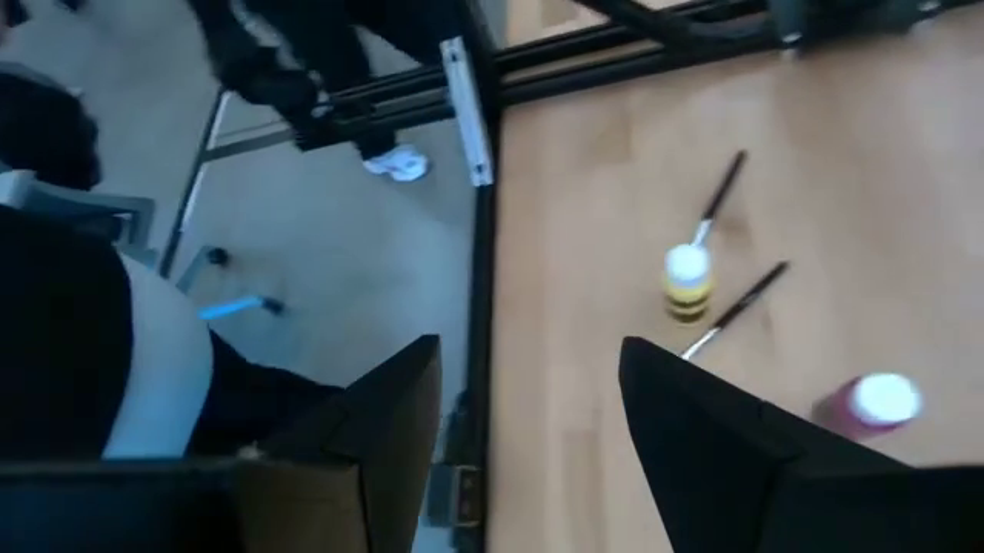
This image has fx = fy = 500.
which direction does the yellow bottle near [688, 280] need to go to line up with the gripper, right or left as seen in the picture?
Left.
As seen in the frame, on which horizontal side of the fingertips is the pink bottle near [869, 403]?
Right.
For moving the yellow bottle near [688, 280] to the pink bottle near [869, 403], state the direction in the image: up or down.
Down.
